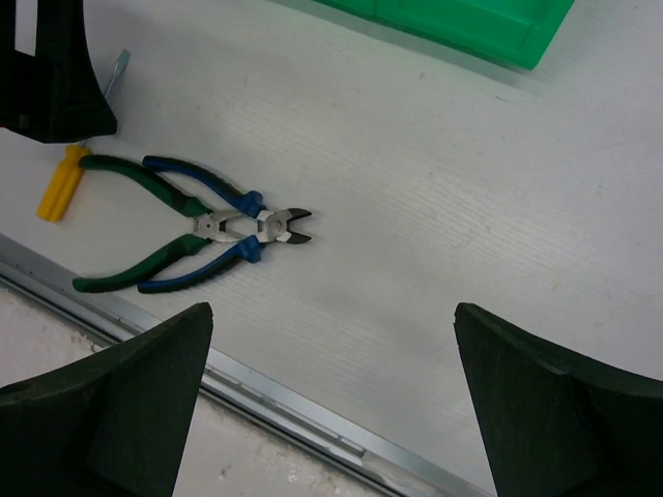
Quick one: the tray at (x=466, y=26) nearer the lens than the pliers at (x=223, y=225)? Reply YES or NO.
YES

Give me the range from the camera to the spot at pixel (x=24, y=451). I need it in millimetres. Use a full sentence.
The z-distance from the camera to the spot at pixel (x=24, y=451) is 61 mm.

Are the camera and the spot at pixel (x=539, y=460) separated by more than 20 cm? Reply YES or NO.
NO

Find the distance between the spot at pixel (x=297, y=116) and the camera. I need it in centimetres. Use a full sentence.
Looking through the camera, the spot at pixel (x=297, y=116) is about 32.4 cm away.

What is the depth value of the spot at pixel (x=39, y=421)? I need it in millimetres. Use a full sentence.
The camera is separated from the spot at pixel (x=39, y=421) by 64 mm.

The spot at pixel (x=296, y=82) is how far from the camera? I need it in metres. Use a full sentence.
Measured from the camera, the spot at pixel (x=296, y=82) is 0.325 m away.

